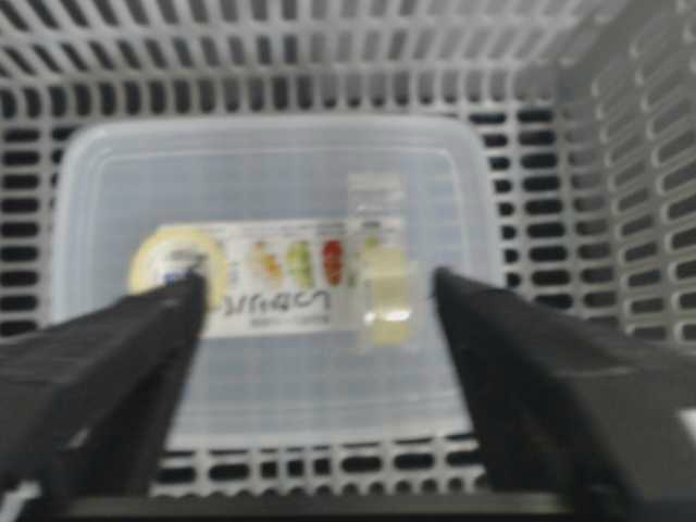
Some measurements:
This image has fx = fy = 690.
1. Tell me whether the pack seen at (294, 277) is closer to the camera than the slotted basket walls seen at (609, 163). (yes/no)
Yes
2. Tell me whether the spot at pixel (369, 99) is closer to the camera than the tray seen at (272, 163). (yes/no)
No
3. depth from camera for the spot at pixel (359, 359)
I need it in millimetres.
324 mm.
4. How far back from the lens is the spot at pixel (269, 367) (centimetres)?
Looks like 32 cm.
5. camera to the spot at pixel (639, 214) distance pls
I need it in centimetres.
Roughly 38 cm.
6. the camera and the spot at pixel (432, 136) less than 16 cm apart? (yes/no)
No
